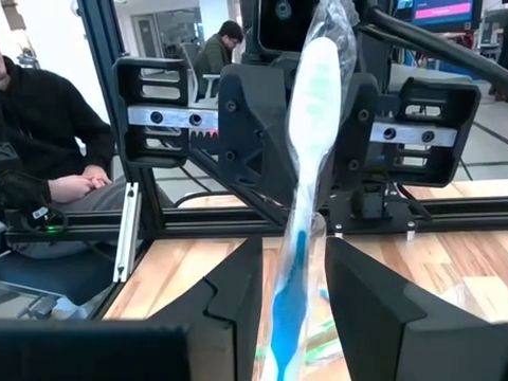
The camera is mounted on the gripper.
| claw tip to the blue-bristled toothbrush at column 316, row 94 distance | 1.9 in. |
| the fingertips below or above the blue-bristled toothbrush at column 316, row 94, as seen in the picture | Below. |
